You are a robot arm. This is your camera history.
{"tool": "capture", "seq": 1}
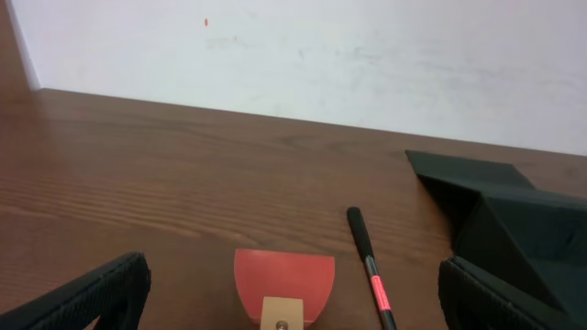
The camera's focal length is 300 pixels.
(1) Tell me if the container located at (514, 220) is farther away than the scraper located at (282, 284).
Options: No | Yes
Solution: Yes
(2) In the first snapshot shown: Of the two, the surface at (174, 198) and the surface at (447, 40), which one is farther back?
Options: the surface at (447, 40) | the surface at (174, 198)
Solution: the surface at (447, 40)
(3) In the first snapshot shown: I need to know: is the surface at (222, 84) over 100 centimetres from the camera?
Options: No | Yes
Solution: No
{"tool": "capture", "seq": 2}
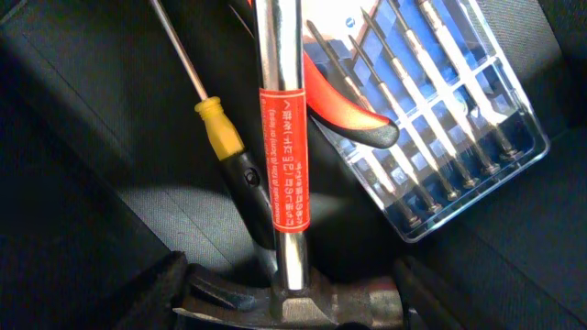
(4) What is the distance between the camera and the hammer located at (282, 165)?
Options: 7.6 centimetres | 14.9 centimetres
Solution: 7.6 centimetres
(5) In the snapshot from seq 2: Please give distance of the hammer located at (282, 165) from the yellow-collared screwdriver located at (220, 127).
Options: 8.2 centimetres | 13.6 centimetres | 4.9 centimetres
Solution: 4.9 centimetres
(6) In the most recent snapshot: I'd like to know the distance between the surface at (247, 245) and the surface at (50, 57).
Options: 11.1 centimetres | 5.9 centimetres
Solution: 11.1 centimetres
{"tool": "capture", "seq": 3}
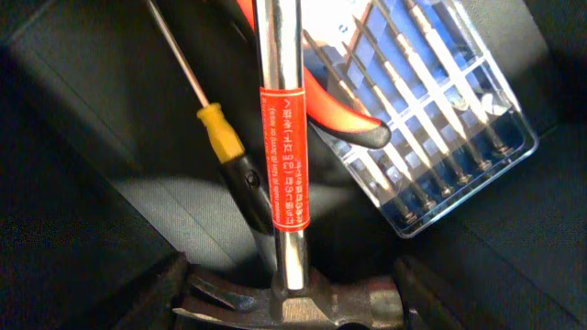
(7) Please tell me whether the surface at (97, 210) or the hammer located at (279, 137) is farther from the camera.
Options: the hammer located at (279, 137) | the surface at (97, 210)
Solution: the surface at (97, 210)
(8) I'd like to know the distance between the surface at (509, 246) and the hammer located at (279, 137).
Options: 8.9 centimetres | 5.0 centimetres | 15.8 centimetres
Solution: 8.9 centimetres
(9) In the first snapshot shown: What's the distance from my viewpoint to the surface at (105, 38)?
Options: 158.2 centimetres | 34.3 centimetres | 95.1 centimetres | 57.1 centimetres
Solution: 57.1 centimetres
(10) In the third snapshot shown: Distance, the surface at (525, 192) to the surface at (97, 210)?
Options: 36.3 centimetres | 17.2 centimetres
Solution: 17.2 centimetres
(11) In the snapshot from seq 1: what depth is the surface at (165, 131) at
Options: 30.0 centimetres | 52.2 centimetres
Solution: 52.2 centimetres
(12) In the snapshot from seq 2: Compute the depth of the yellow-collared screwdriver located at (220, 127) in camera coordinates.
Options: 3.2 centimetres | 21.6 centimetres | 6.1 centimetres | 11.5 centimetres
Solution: 11.5 centimetres
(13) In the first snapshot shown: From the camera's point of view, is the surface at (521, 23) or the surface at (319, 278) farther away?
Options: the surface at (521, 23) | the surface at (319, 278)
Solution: the surface at (521, 23)
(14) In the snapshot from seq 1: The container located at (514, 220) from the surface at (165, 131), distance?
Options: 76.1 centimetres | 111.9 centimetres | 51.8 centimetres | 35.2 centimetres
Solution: 51.8 centimetres
